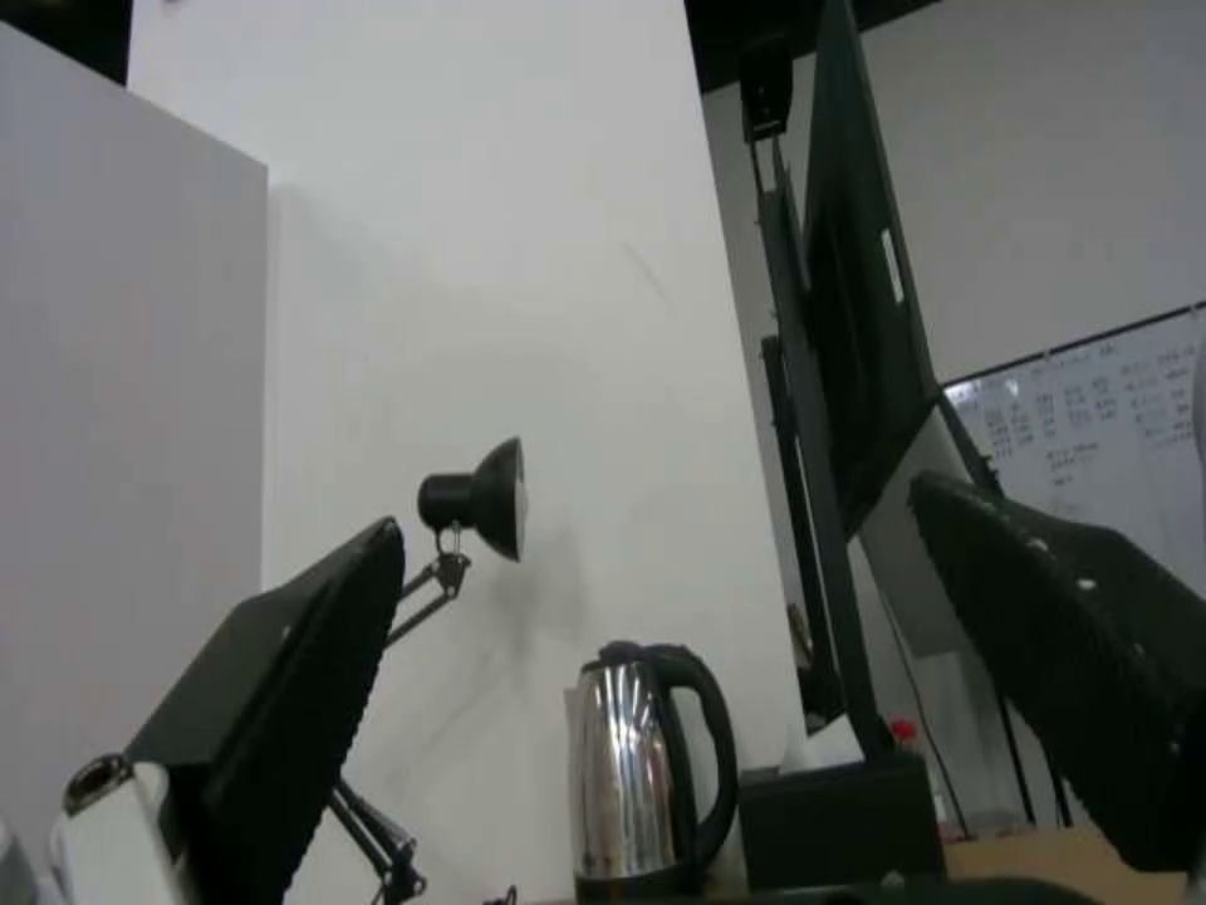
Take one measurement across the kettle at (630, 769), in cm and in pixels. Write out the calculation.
True span ≈ 20.1 cm
Edges: (569, 772), (735, 764)
Span in pixels = √((735 - 569)² + (772 - 764)²) = 166 px
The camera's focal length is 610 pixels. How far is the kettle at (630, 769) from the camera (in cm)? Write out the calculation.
Distance from the camera = focal length · true span / span in pixels = 610 · 20.1 / 166 = 73.9 cm
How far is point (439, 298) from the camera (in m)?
1.024
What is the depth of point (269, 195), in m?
1.142
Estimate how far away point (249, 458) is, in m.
1.044
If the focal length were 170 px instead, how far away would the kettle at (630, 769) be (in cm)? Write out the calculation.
Distance from the camera = focal length · true span / span in pixels = 170 · 20.1 / 166 = 20.6 cm
